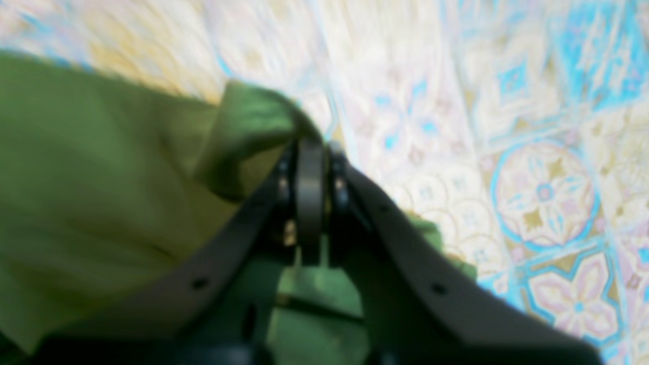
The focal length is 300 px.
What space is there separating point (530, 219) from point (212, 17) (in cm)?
28.5

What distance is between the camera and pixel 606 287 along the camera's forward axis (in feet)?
0.746

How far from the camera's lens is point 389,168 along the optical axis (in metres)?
0.223

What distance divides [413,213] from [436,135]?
0.203ft

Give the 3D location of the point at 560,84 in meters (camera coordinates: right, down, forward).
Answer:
(0.185, -0.077, 0.234)

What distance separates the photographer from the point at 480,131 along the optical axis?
22.8 cm

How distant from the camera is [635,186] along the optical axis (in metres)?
0.234

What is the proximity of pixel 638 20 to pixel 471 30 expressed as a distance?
0.475ft

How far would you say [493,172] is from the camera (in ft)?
0.745

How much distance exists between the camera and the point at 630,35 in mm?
241

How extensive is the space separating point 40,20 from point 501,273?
1.286ft

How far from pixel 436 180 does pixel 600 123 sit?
0.459ft

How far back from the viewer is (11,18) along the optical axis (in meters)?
0.209

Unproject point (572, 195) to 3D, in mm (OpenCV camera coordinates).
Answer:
(190, 10, 230)

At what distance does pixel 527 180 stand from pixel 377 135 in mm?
120

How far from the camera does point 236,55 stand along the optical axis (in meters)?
0.219

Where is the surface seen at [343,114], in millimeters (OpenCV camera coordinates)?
(14, -51, 222)

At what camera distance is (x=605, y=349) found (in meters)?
0.225
